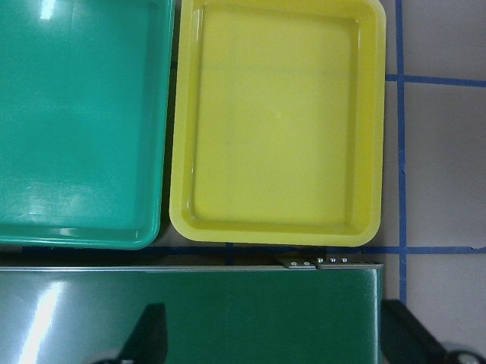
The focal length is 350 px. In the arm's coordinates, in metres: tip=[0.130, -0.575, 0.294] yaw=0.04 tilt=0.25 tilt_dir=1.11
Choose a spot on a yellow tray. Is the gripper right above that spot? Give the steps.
Yellow tray: pixel (277, 158)
Going straight down, the gripper lands at: (228, 252)
Error right in the image ≈ 0.066 m
Error up in the image ≈ 0.119 m
Image right, in the arm's axes = (cos(yaw), sin(yaw)) = (cos(0.04), sin(0.04)) = (0.999, 0.040)
Image up, in the arm's axes = (-sin(yaw), cos(yaw)) = (-0.040, 0.999)
Move = error right × image right + error up × image up = 0.066 × (0.999, 0.040) + 0.119 × (-0.040, 0.999) = (0.061, 0.122) m
Goal = tip + move = (0.130, -0.575) + (0.061, 0.122) = (0.191, -0.453) m
Distance to move = √(0.061² + 0.122²) = 0.136 m
Lined up (within 0.02 m)? 0.136 ≥ 0.02, so no
